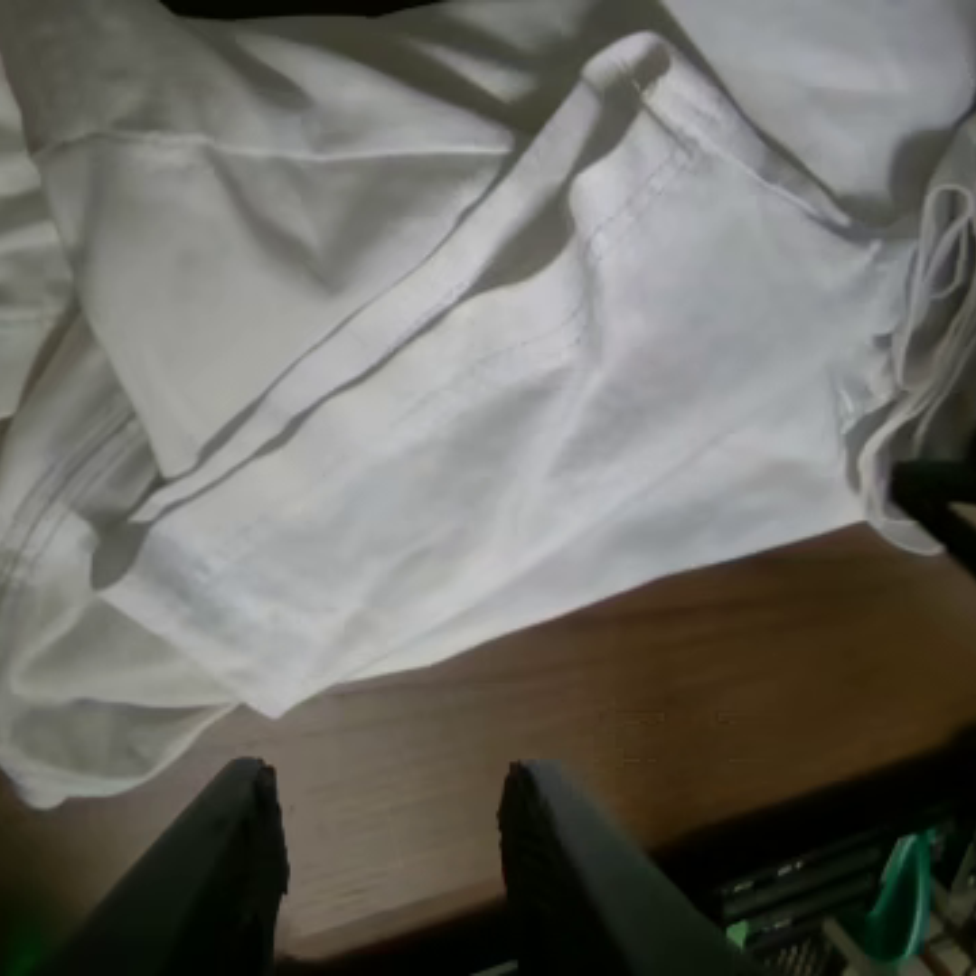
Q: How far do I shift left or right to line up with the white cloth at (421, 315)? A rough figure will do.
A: Right: 6 mm.
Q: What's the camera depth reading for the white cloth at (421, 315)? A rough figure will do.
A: Roughly 175 mm.
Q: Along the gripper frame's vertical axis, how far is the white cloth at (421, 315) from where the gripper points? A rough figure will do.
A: Up: 26 mm.
